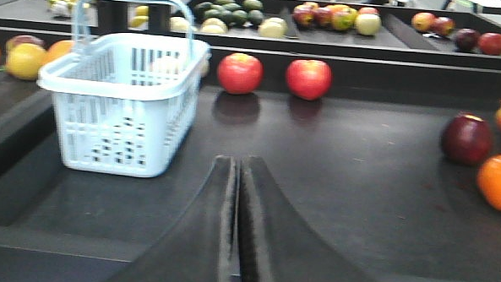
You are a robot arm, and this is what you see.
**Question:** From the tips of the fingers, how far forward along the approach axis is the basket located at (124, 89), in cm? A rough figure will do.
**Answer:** Ignoring sideways offset, the basket located at (124, 89) is ahead of the fingertips along the approach axis by 39 cm.

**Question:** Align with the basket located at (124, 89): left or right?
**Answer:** In this image, the basket located at (124, 89) sits on the gripper's left.

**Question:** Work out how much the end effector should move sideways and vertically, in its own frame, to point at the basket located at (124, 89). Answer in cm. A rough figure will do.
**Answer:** Aligning the claw with the basket located at (124, 89) in the gripper frame takes 14 cm left and 13 cm down.

